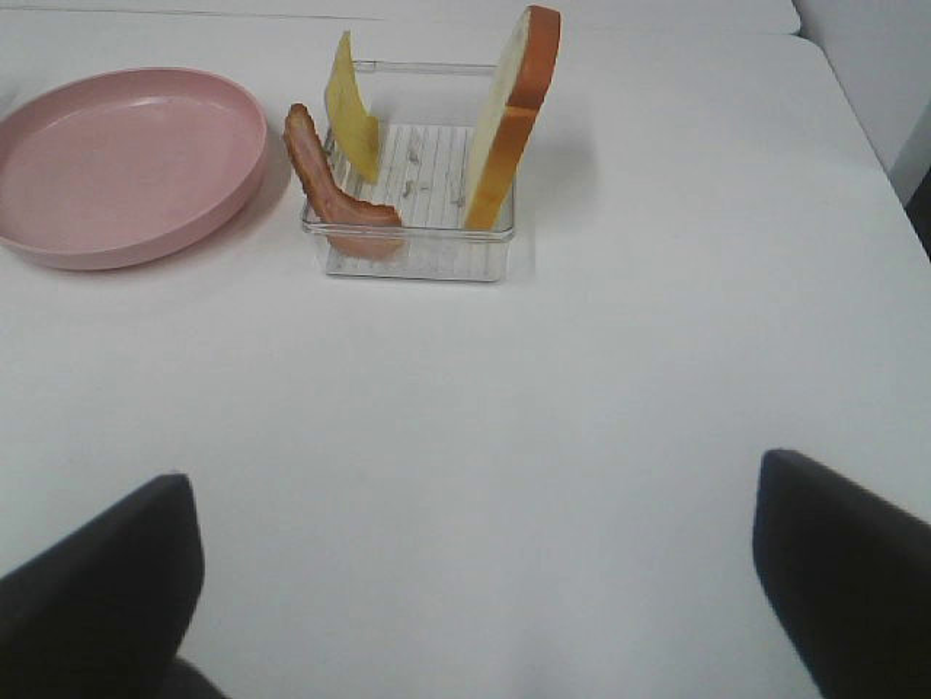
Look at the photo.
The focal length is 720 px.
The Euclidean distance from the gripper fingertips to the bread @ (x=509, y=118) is 345 millimeters.
